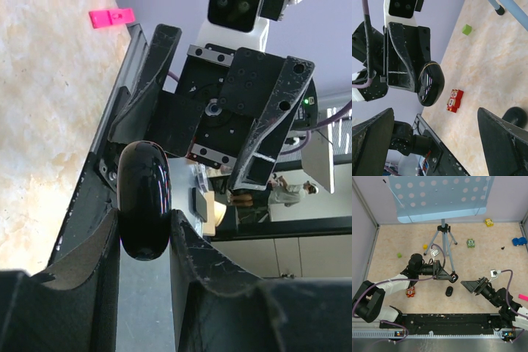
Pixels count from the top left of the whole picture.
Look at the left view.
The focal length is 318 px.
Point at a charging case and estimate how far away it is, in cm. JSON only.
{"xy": [144, 192], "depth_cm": 12.9}
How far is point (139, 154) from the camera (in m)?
0.131
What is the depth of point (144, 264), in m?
0.555
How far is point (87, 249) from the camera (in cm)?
9.7
